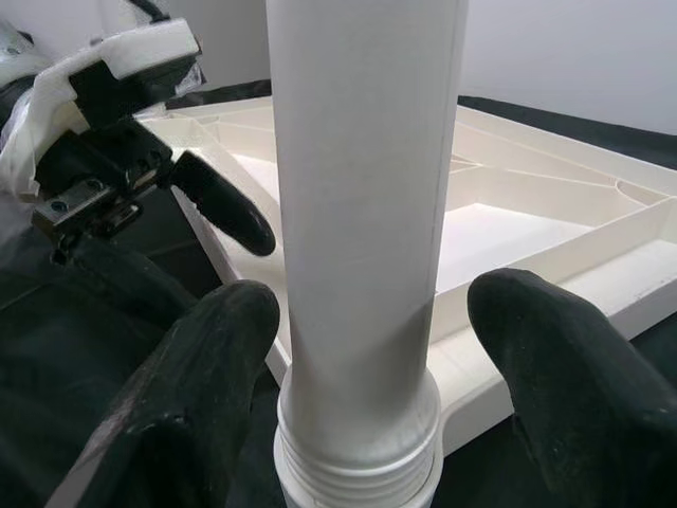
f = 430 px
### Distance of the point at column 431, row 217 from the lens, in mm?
85 millimetres

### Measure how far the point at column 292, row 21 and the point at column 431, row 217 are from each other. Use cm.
4.3 centimetres

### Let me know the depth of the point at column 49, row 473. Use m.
0.161 metres

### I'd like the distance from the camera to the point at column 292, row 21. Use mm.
70 millimetres

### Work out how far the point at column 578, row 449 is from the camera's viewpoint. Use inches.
2.5 inches

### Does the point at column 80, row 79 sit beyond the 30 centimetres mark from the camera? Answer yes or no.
No

